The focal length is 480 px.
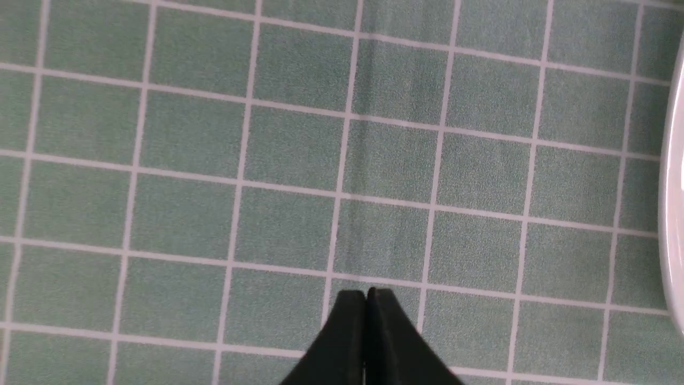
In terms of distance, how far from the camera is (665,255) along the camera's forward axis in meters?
0.223

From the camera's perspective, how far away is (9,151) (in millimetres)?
211

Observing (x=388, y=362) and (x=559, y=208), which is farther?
(x=559, y=208)

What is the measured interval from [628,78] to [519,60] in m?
0.057

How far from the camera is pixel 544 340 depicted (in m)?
0.236

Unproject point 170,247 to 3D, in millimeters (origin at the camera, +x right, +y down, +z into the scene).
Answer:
(-79, 22, 218)

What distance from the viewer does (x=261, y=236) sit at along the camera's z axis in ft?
0.728

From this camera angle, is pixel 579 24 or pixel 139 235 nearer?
pixel 139 235

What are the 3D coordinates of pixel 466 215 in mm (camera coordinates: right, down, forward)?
(58, 8, 232)

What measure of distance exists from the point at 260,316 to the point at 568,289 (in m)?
0.149

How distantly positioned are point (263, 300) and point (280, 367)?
3.2 cm

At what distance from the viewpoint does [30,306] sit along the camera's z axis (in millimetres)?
211

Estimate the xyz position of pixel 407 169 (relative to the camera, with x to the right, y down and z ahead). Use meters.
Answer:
(0.029, -0.014, 0.229)

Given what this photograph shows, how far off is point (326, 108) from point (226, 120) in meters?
0.046

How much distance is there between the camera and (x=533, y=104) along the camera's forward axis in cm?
23.5

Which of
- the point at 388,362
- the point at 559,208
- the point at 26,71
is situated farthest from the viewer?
the point at 559,208

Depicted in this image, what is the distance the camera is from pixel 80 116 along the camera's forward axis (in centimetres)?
21.4

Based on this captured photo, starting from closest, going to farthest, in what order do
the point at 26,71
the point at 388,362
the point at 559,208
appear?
the point at 388,362 < the point at 26,71 < the point at 559,208

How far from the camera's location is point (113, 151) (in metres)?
0.215

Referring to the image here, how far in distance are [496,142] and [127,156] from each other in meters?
0.171

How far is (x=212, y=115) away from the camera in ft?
0.720

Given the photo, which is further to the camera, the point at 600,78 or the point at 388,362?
the point at 600,78

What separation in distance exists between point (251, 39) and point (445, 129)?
100 mm
